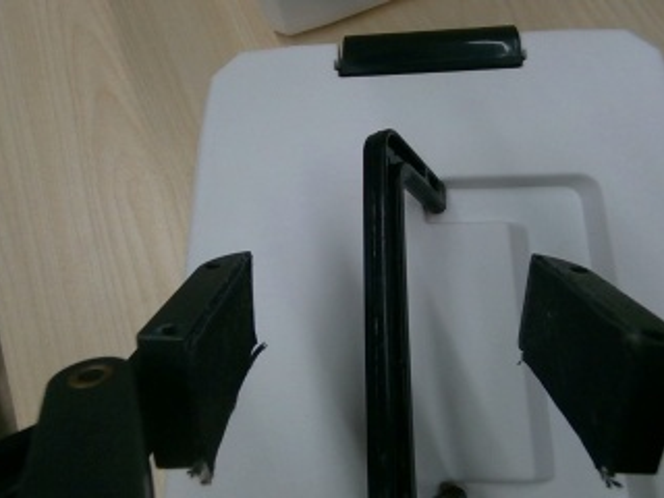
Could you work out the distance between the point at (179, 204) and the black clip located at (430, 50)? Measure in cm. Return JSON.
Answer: {"result_cm": 12.0}
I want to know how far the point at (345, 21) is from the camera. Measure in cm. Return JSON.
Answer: {"result_cm": 21.3}
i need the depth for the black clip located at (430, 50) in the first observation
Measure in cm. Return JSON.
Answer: {"result_cm": 16.9}
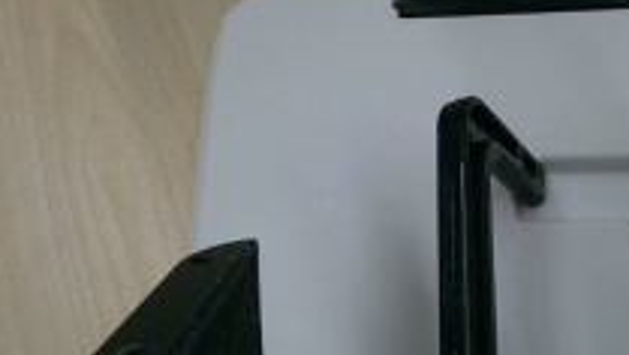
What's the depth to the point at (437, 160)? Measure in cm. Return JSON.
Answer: {"result_cm": 12.5}
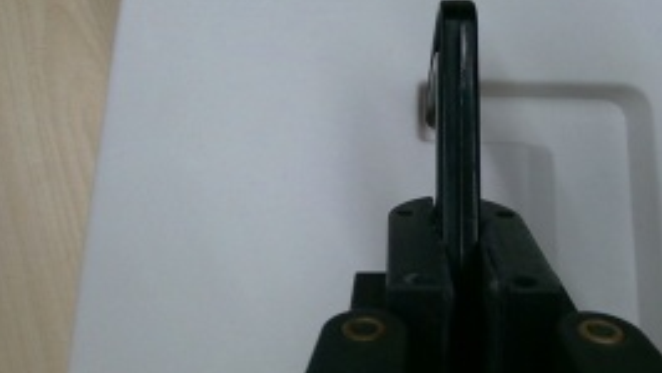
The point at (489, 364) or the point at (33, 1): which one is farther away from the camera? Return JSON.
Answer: {"result": "point at (33, 1)"}
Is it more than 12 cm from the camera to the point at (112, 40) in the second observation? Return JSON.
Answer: {"result": true}
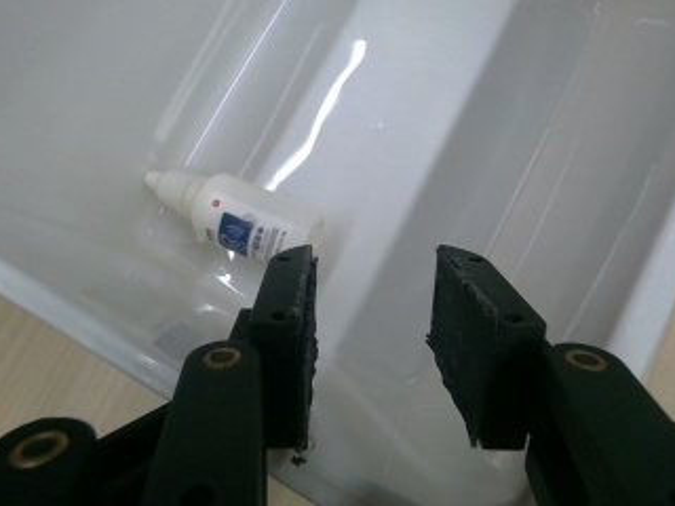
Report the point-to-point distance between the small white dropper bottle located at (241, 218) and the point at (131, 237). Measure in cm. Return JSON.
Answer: {"result_cm": 6.0}
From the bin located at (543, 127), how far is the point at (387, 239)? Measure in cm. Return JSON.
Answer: {"result_cm": 9.2}
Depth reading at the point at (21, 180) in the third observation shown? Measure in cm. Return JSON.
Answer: {"result_cm": 23.4}
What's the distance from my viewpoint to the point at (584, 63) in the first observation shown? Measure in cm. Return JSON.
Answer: {"result_cm": 16.3}
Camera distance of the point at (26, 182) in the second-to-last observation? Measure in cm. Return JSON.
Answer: {"result_cm": 23.3}
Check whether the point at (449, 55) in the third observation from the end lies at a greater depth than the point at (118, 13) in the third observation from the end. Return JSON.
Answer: {"result": false}
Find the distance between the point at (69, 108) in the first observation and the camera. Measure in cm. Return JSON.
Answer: {"result_cm": 21.5}
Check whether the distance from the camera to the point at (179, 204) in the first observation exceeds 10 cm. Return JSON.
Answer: {"result": true}
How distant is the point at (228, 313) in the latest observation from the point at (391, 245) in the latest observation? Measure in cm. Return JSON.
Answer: {"result_cm": 8.2}
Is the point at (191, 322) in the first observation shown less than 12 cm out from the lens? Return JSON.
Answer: {"result": true}
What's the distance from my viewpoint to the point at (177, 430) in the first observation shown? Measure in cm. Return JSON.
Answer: {"result_cm": 7.0}
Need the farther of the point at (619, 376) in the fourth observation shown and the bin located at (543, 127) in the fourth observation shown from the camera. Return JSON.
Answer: {"result": "bin located at (543, 127) in the fourth observation shown"}
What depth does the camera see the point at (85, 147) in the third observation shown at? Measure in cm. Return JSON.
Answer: {"result_cm": 23.5}
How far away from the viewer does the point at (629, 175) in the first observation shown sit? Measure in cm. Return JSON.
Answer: {"result_cm": 14.9}
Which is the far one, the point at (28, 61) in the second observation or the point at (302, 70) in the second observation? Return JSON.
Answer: {"result": "point at (28, 61) in the second observation"}
